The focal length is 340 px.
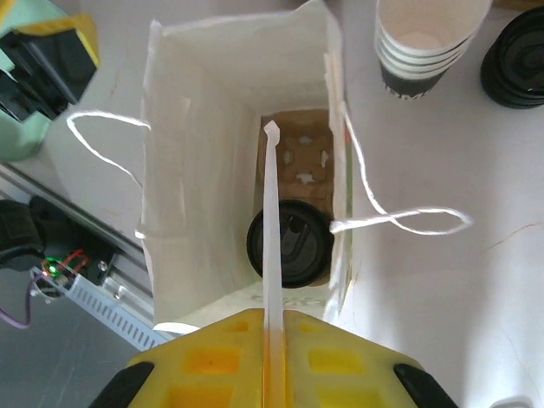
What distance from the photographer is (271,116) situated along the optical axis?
0.424 metres

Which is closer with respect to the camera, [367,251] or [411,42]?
[411,42]

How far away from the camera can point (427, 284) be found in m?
0.412

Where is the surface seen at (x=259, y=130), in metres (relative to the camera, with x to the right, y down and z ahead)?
(-0.016, -0.092, 0.426)

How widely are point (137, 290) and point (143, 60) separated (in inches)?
14.28

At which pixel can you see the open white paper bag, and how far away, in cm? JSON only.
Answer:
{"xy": [202, 126], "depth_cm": 29.9}

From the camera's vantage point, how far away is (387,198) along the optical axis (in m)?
0.429

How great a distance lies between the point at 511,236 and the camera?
390 mm

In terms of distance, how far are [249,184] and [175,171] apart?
0.156m

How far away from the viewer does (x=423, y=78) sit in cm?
33.6

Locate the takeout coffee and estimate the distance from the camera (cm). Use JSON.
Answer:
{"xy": [292, 248], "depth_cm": 33.3}

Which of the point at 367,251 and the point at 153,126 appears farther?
the point at 367,251

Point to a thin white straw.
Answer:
(271,213)

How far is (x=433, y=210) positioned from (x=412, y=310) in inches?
4.92

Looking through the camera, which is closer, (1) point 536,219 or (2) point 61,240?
(1) point 536,219

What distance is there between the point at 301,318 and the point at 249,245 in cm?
26.6

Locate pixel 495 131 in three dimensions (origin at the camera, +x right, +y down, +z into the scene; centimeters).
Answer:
(26.4, -8.6, 40.0)

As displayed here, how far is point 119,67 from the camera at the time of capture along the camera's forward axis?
55.0cm

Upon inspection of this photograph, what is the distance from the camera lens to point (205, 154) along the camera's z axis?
0.307 metres

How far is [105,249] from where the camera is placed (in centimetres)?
53.0
